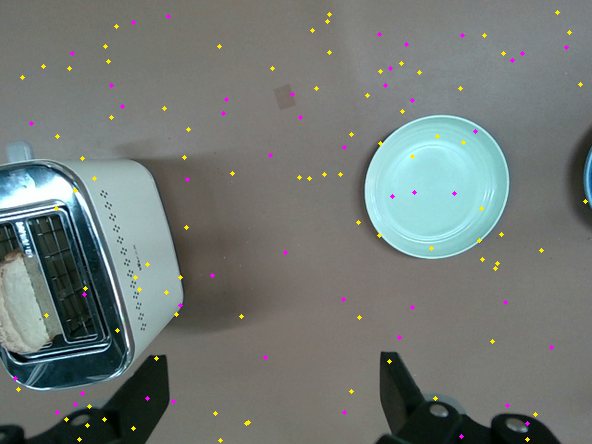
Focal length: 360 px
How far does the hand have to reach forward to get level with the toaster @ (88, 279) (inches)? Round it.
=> Around 8 inches to go.
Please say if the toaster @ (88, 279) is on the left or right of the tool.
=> Left, that's it.
